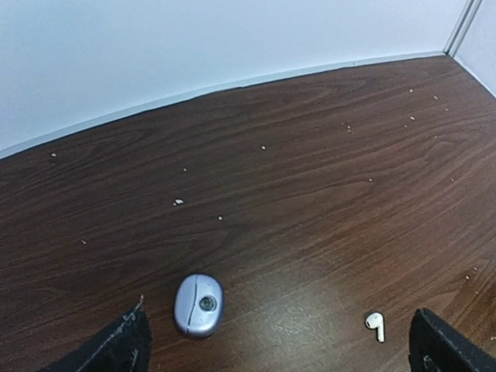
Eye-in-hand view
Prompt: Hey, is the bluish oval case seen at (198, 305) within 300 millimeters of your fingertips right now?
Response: yes

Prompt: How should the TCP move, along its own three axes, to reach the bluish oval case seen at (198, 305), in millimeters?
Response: left: 76, then down: 143, then forward: 131

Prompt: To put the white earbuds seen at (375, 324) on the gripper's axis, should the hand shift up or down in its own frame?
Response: down

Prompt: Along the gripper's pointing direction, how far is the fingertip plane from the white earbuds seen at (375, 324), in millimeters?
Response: 142

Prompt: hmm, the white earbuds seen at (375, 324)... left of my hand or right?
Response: right

